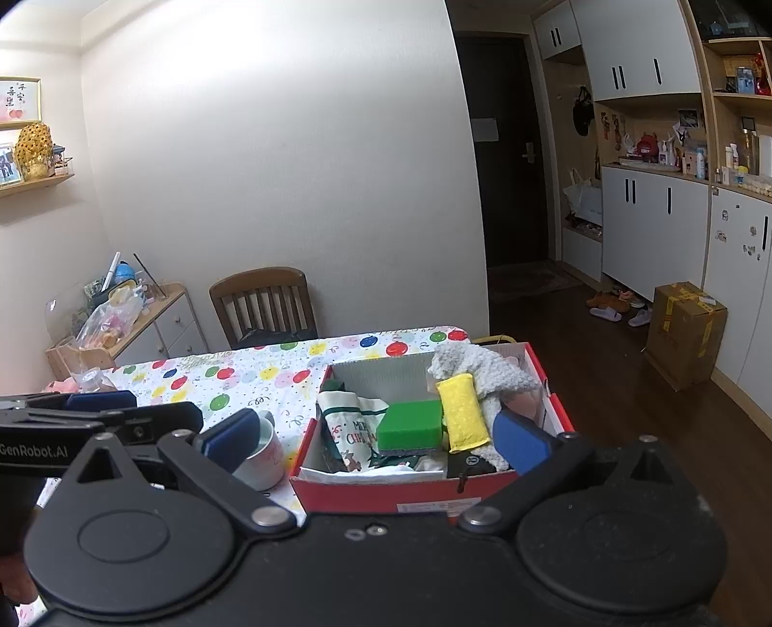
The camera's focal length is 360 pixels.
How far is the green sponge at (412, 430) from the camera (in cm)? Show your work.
Actual size: about 7.3 cm
Edge pixels: (375, 433), (444, 428)
Size in the image = sqrt((444 - 375)^2 + (433 - 428)^2) = 69 px
Depth = focal length * actual size / size in the image = 360 * 7.3 / 69 = 38.1 cm
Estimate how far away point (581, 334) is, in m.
1.968
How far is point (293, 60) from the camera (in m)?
1.058
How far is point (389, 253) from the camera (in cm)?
142.5
